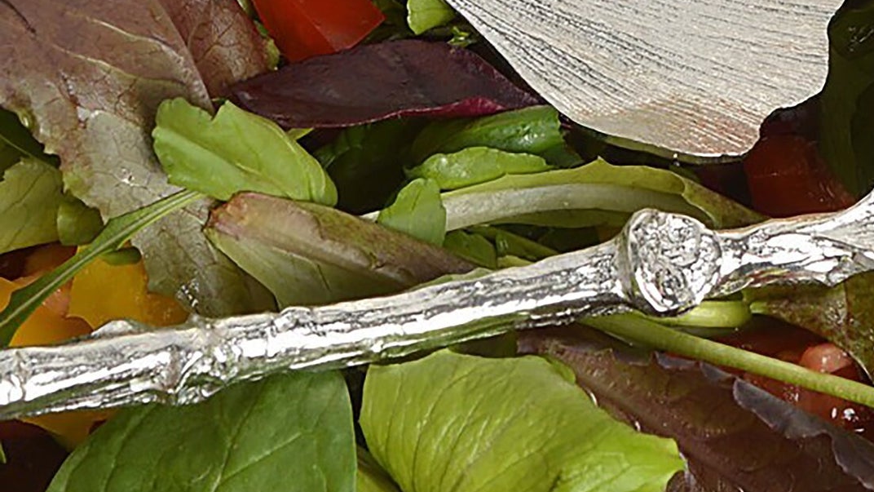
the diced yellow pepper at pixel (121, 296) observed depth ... 333 millimeters
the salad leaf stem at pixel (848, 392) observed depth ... 323 millimeters
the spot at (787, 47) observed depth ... 341 millimeters
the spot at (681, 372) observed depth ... 323 millimeters
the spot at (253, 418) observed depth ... 313 millimeters
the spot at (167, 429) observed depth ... 317 millimeters
